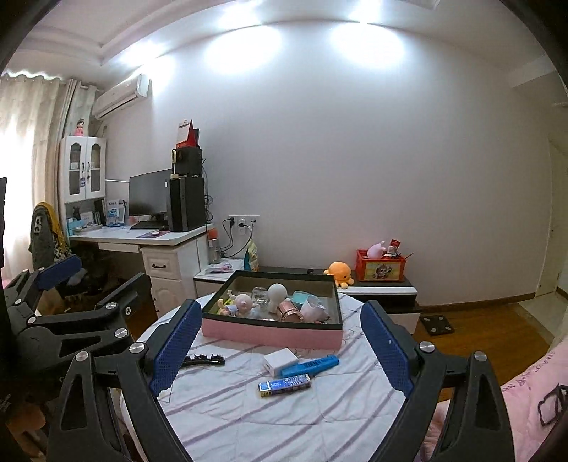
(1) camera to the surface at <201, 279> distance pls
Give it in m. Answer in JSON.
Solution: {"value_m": 1.378}
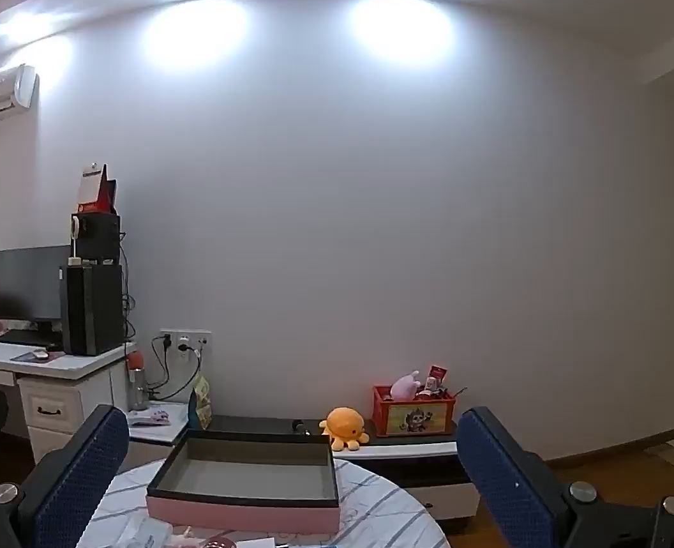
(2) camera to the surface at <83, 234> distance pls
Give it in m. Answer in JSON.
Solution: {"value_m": 1.353}
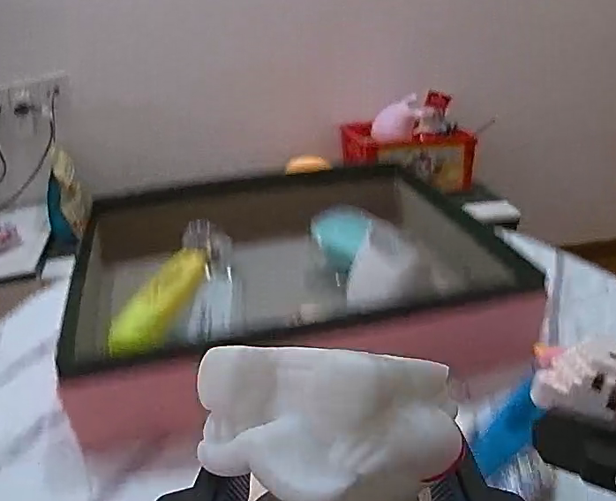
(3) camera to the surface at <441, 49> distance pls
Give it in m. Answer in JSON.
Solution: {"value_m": 1.504}
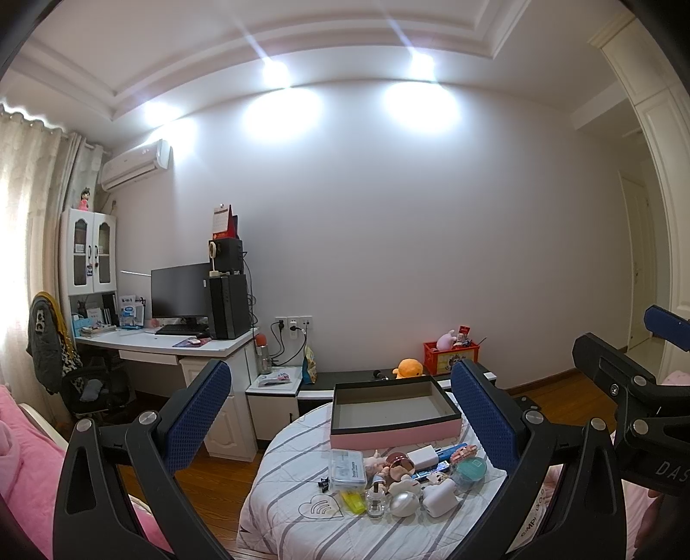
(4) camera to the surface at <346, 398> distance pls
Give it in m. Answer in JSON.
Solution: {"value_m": 0.691}
